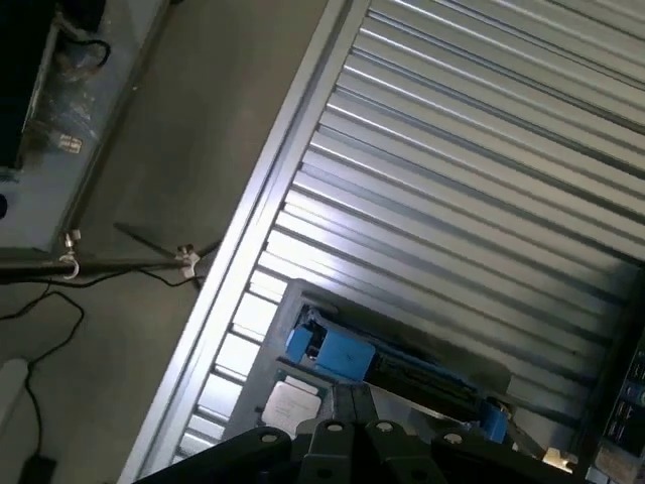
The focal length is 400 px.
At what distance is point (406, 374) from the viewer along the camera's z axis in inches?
8.03

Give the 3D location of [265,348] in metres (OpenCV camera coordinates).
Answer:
(-0.050, 0.090, 0.350)

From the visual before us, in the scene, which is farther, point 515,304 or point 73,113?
point 73,113

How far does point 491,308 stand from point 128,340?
1100 millimetres

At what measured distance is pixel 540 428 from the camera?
0.356m

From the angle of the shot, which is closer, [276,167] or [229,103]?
[276,167]

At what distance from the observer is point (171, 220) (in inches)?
45.90

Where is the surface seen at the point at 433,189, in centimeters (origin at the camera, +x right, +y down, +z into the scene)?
(10.2, -5.3, 36.4)

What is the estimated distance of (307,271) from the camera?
36.0 cm

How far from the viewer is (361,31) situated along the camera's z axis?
37.4cm

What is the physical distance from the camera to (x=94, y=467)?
1.139m

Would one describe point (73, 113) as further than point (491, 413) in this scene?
Yes

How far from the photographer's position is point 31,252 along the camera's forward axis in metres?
1.040

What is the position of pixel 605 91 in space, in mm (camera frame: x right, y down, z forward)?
(267, -146, 370)

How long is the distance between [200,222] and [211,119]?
31.2 cm

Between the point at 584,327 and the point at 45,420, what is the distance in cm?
137.9

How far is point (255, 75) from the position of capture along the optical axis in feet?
3.933

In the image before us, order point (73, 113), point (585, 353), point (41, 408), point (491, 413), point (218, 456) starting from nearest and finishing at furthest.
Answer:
point (218, 456) → point (491, 413) → point (585, 353) → point (73, 113) → point (41, 408)

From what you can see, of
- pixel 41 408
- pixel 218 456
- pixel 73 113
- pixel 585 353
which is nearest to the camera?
pixel 218 456

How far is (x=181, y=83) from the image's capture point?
3.924ft

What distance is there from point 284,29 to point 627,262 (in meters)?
1.158

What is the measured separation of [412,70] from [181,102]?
100.2 cm

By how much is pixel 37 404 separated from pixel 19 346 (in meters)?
0.180
